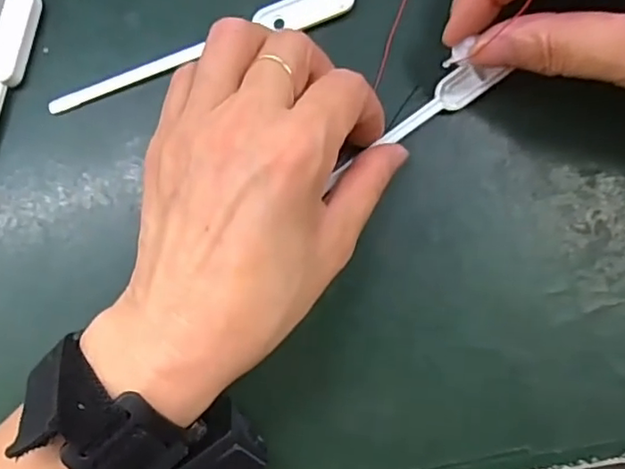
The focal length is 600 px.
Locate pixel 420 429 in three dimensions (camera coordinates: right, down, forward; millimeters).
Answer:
(47, 86, 262)

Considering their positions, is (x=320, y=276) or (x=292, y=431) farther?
(x=292, y=431)

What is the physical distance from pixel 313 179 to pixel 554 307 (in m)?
0.130

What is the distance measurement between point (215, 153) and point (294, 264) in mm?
46

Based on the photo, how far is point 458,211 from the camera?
272 mm

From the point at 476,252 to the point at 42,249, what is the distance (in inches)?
7.83

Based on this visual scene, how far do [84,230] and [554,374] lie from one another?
0.219 metres

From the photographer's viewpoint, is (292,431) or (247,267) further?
(292,431)

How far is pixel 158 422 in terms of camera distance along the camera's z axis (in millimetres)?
198

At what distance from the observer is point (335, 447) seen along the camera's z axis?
0.262m

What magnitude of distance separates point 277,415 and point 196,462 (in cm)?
4.9

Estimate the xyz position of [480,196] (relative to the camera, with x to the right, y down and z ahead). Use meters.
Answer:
(0.071, -0.015, 0.274)

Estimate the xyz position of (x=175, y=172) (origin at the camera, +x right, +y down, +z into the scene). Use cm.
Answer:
(-4.9, -2.2, 21.1)

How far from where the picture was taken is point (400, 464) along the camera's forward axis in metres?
0.260

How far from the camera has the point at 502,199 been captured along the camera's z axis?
0.274 meters

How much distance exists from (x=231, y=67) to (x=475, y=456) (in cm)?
18.9

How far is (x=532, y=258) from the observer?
27.0 centimetres

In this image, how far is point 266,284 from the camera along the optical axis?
20.1 cm

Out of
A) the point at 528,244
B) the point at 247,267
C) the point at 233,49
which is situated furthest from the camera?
the point at 528,244

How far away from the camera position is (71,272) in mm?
272

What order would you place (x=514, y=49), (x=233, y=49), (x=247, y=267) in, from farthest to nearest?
(x=514, y=49) > (x=233, y=49) > (x=247, y=267)

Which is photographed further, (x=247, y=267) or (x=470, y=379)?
(x=470, y=379)

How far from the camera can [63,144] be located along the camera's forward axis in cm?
27.8
